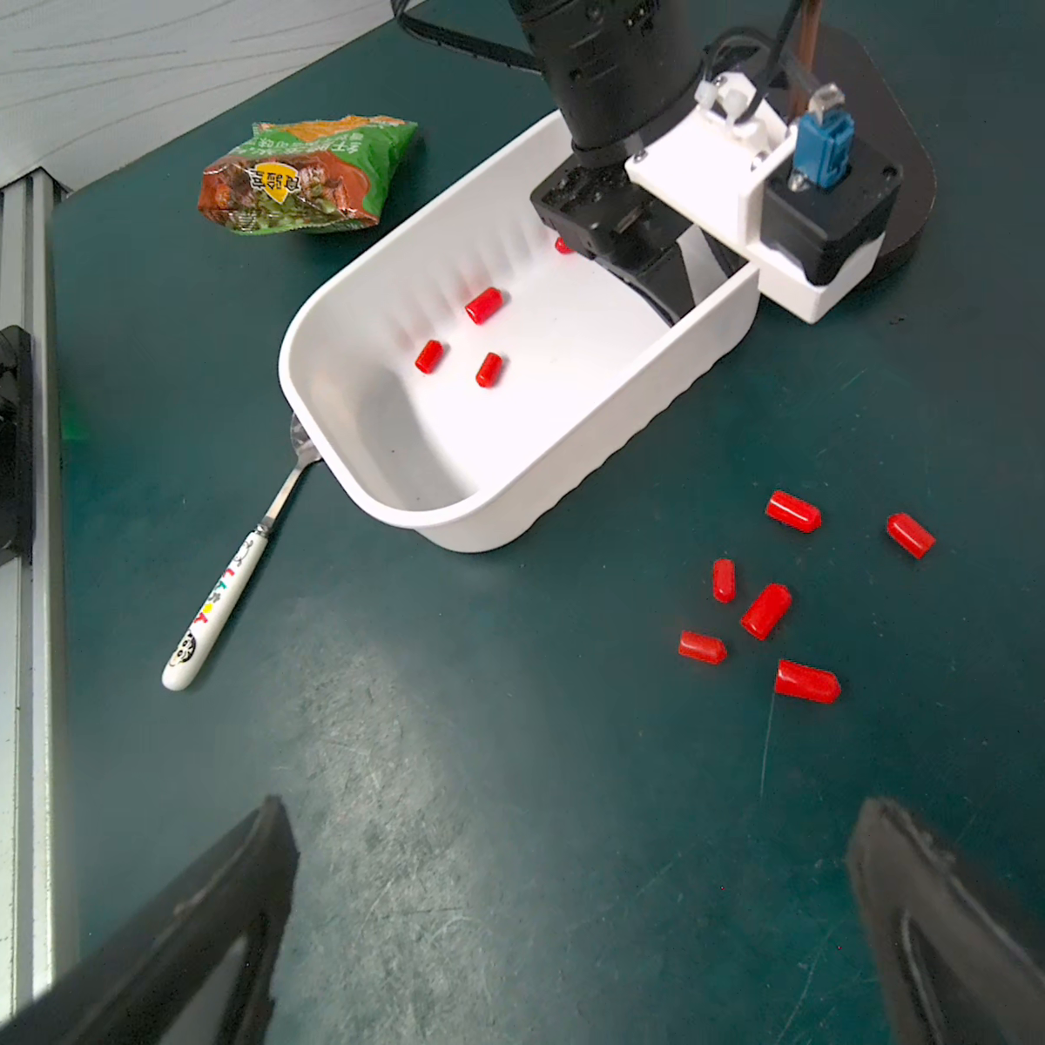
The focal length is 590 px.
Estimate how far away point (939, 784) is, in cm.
23.0
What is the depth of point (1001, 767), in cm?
22.9
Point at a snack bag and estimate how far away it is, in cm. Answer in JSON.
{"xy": [312, 171], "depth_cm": 37.7}
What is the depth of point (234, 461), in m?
0.368
